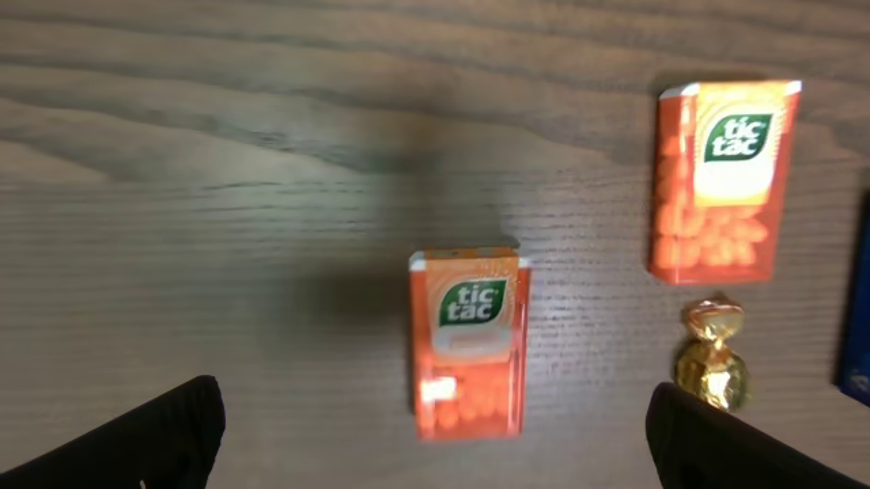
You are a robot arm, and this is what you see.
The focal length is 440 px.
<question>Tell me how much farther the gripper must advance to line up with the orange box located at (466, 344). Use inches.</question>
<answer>Roughly 1.7 inches.</answer>
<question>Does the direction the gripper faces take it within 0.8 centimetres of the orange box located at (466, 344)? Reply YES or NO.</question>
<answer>NO.</answer>
